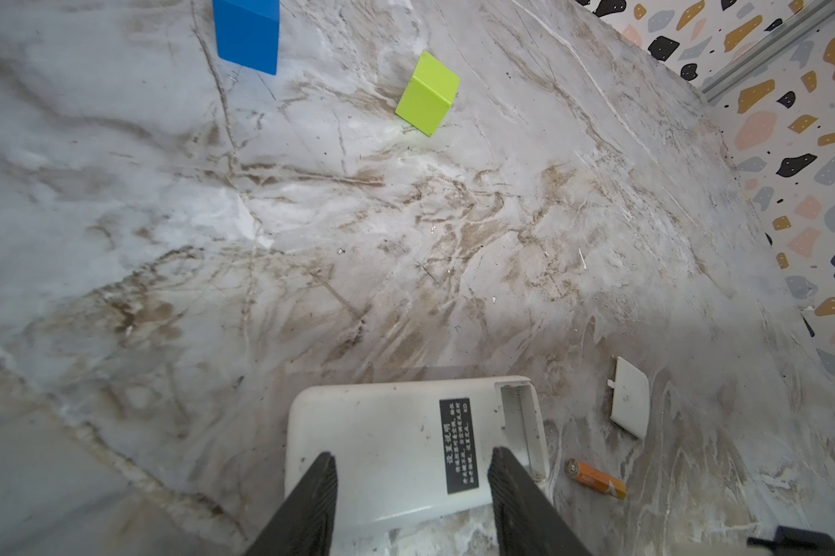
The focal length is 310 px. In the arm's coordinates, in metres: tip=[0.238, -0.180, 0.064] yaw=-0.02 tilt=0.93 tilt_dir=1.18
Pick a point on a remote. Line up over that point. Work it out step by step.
Remote: at (383, 433)
Where the gripper would land: (365, 460)
Gap right in the picture ≈ 0.008 m
Gap up in the picture ≈ 0.009 m
Picture right, in the arm's axes = (cos(yaw), sin(yaw)) = (cos(-0.02), sin(-0.02)) = (1.000, -0.020)
Picture up, in the arm's axes = (-sin(yaw), cos(yaw)) = (0.020, 1.000)
Move = gap right × picture right + gap up × picture up = 0.008 × (1.000, -0.020) + 0.009 × (0.020, 1.000) = (0.008, 0.009) m
Goal = tip + move = (0.238, -0.180) + (0.008, 0.009) = (0.246, -0.171) m
Length of the move = √(0.008² + 0.009²) = 0.012 m
Lined up before the move (within 0.02 m)? 0.012 < 0.02, so yes
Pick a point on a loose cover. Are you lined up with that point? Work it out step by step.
Loose cover: at (629, 404)
Where the gripper would land: (365, 460)
Gap right in the picture ≈ 0.202 m
Gap up in the picture ≈ 0.025 m
Picture right, in the arm's axes = (cos(yaw), sin(yaw)) = (cos(-0.02), sin(-0.02)) = (1.000, -0.020)
Picture up, in the arm's axes = (-sin(yaw), cos(yaw)) = (0.020, 1.000)
Move = gap right × picture right + gap up × picture up = 0.202 × (1.000, -0.020) + 0.025 × (0.020, 1.000) = (0.203, 0.021) m
Goal = tip + move = (0.238, -0.180) + (0.203, 0.021) = (0.441, -0.159) m
Length of the move = √(0.203² + 0.021²) = 0.204 m
Lined up (within 0.02 m)? 0.204 ≥ 0.02, so no
